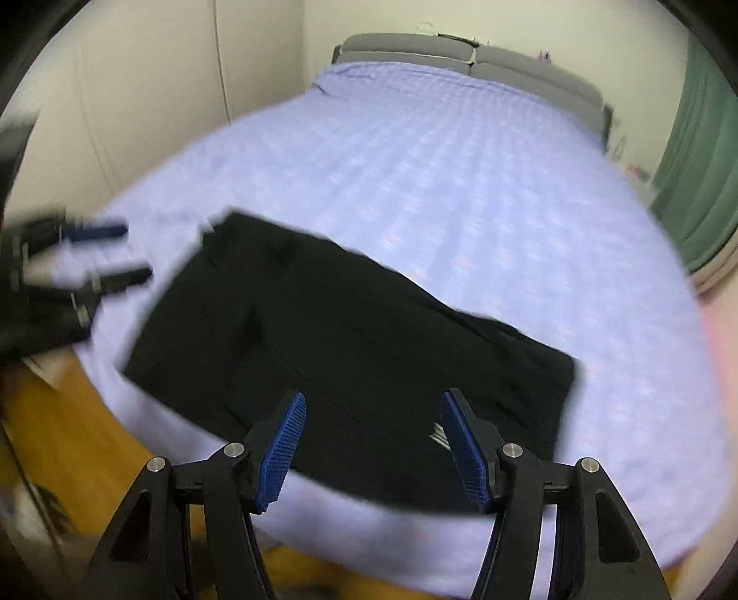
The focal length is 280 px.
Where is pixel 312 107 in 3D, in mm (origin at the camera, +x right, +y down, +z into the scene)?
(-235, -827, 872)

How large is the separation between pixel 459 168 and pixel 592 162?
78.9 centimetres

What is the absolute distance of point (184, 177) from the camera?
1.813 ft

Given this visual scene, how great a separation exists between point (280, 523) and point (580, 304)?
1.513 ft

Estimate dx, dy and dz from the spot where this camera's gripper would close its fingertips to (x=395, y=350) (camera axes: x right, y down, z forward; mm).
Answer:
(23, -4, 155)

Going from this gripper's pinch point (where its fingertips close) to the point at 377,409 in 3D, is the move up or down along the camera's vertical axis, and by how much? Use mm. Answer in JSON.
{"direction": "down", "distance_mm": 49}

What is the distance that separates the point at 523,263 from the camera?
367mm

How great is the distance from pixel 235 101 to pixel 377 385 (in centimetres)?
208.4

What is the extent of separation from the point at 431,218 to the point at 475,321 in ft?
0.646

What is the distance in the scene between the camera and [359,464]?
23.4 centimetres

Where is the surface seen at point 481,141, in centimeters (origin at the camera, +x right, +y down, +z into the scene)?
(31.0, -49.7, 64.5)

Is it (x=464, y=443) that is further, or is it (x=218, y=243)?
(x=218, y=243)

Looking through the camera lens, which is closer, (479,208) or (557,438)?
(557,438)

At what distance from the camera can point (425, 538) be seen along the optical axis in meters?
0.201

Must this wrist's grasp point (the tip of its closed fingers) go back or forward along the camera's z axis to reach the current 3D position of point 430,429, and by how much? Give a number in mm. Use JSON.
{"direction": "forward", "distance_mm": 117}

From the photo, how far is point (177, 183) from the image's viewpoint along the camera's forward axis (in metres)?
0.538

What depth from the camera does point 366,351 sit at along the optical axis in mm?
286

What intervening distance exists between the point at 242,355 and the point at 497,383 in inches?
10.64

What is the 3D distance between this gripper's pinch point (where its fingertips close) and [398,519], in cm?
17.1

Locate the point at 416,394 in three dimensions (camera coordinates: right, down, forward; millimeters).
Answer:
(42, 73, 262)

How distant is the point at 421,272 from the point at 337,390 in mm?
179

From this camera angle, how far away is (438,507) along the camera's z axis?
21.3cm

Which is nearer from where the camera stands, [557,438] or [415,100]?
[557,438]

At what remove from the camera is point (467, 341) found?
0.284 metres

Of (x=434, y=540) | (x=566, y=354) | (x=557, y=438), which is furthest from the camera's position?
(x=566, y=354)

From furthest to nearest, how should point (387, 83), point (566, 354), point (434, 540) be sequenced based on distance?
point (387, 83) > point (566, 354) > point (434, 540)

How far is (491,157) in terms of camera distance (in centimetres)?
58.0
